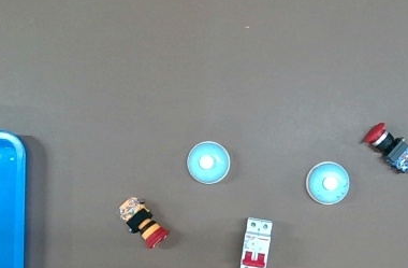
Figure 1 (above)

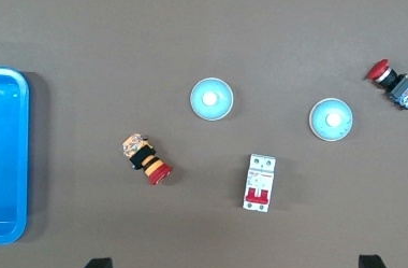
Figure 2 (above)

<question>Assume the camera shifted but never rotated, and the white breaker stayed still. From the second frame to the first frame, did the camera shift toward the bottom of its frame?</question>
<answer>No.</answer>
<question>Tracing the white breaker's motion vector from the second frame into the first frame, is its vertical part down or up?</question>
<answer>Down.</answer>
